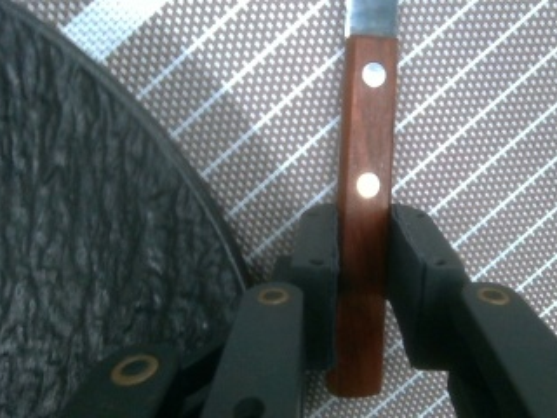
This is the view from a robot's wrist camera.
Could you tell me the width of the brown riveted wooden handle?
I'd say 0.4 in.
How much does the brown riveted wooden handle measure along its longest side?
close to 3.2 in
